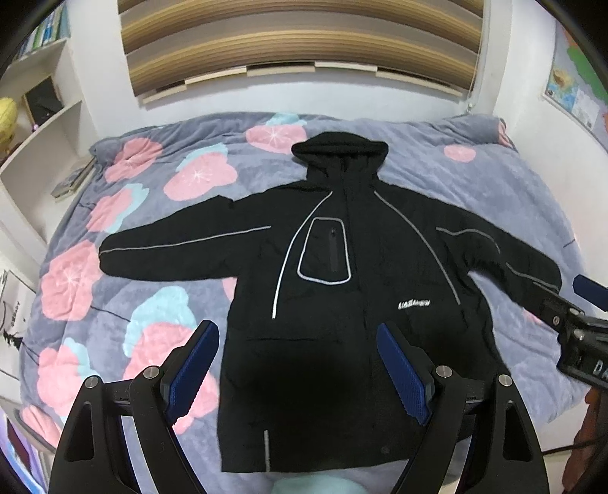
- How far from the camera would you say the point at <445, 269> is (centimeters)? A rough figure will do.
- 46 cm
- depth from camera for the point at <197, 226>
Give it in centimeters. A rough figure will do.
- 52 cm
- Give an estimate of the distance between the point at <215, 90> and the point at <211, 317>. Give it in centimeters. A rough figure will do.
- 83 cm
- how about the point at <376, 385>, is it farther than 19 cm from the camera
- Yes
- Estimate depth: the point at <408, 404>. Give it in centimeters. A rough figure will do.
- 7 cm
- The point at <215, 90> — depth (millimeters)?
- 702 mm
